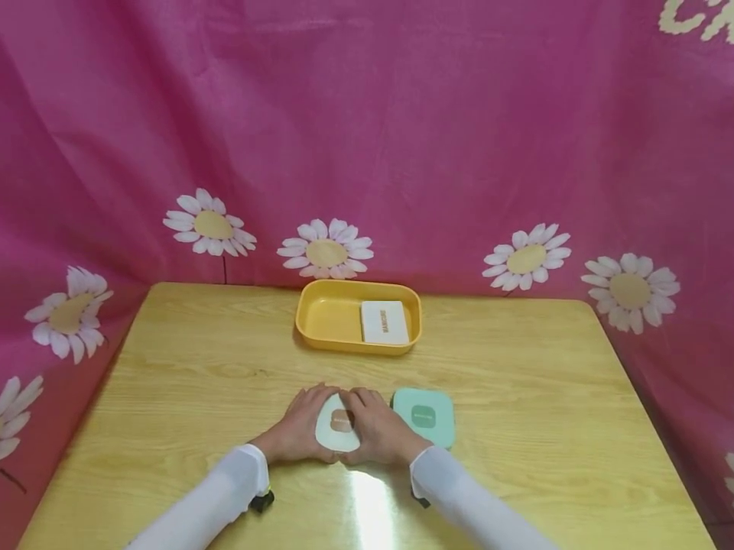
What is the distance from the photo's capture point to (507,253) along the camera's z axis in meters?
0.77

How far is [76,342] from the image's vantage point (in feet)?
1.65

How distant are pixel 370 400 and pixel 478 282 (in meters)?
0.37

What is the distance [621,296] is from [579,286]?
0.273 feet

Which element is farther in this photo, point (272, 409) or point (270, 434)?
point (272, 409)

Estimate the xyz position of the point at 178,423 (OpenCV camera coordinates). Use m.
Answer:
(-0.323, 0.283, 0.633)

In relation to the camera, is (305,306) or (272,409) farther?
(305,306)

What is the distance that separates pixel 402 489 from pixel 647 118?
0.68 m

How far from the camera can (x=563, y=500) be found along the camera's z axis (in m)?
0.61

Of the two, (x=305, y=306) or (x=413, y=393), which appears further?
(x=305, y=306)

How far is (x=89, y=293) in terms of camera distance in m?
0.52

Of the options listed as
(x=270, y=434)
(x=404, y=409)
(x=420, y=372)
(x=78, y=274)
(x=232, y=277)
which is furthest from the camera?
(x=232, y=277)

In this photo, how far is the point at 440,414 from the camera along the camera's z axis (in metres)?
0.66

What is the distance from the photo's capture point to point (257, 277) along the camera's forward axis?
836 millimetres

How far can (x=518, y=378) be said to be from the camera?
0.76m

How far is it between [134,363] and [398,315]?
527 mm

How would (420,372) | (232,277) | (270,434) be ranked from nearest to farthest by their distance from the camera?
(270,434) → (420,372) → (232,277)

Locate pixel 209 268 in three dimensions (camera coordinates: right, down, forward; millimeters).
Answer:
(-346, -17, 815)

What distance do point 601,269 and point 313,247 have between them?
0.58 metres

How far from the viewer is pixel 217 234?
2.404ft

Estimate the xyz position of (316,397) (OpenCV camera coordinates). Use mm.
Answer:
(-86, 229, 637)

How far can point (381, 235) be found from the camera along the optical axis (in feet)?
2.32

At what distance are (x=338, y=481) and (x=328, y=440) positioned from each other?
0.226ft
